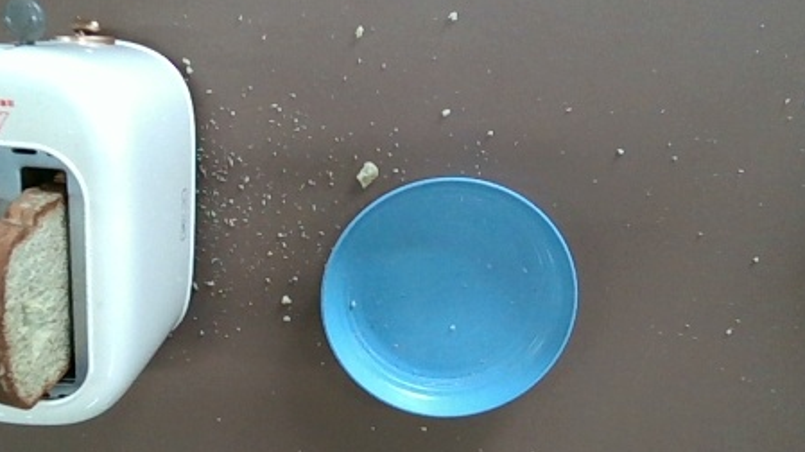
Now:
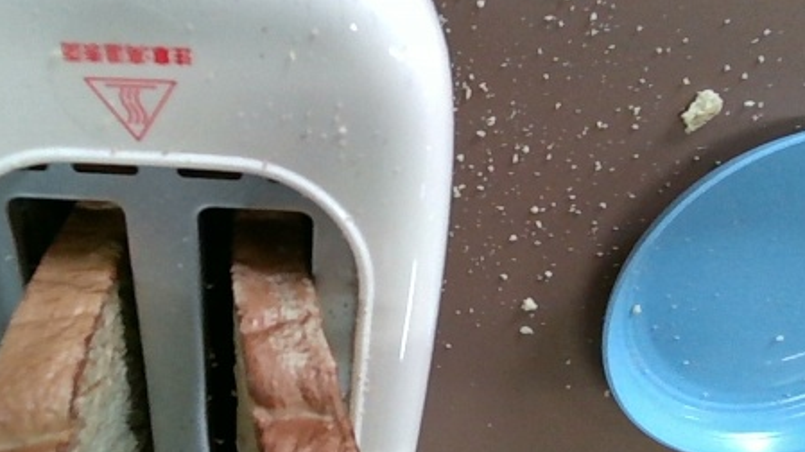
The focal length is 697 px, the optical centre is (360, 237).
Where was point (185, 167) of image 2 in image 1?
[13, 147]
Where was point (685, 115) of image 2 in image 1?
[358, 177]
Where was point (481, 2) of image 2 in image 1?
[233, 113]
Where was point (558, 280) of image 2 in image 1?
[302, 283]
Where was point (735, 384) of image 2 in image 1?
[433, 363]
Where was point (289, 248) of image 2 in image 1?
[60, 185]
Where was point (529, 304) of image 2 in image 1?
[286, 299]
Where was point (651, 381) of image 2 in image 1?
[372, 356]
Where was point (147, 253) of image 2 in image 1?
[0, 186]
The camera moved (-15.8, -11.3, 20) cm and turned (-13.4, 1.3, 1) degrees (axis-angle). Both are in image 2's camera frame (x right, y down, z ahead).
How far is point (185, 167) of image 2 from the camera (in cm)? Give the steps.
Same point in image 1: (13, 147)
Lens distortion: small
Corrected for the turn = (13, 147) rotated by (13.4, -1.3, -1) degrees = (-32, -23)
Shift in x = -32 - 185 = -217 px
Pixels from centre = -32 - 360 = -392 px
Depth = (focal length * move right - pixels from centre * move ahead) / shift = (697 * (-15.8) - (-392) * 20) / (-217) = (-11012.6 - (-7840)) / (-217) = -3172.6 / (-217) = 14.6 cm
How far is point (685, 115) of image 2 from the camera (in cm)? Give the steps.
Same point in image 1: (358, 177)
Lens distortion: small
Corrected for the turn = (358, 177) rotated by (13.4, -1.3, -1) degrees = (339, 6)
Shift in x = 339 - 685 = -346 px
Pixels from centre = 339 - 360 = -21 px
Depth = (focal length * move right - pixels from centre * move ahead) / shift = (697 * (-15.8) - (-21) * 20) / (-346) = (-11012.6 - (-420)) / (-346) = -10592.6 / (-346) = 30.6 cm
